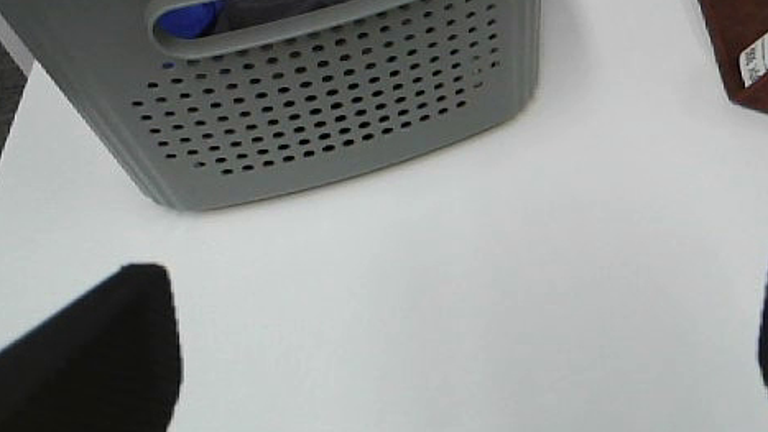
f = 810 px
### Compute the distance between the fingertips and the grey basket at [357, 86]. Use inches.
10.6 inches

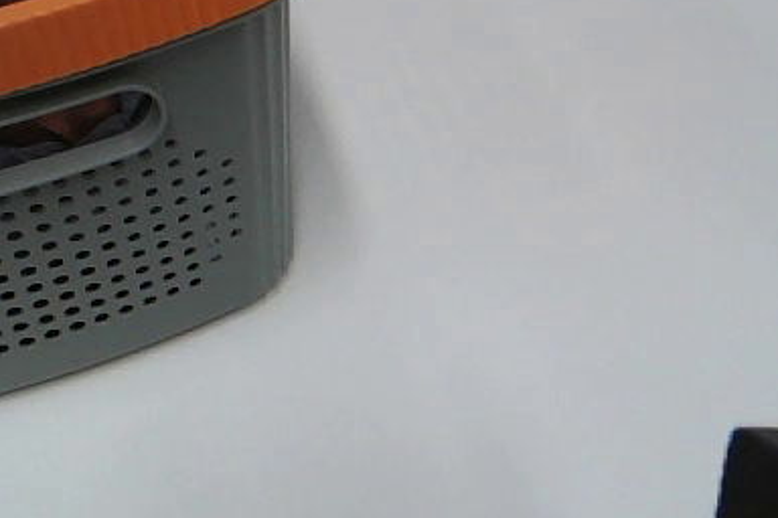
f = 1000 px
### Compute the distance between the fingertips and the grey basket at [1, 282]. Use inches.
11.0 inches

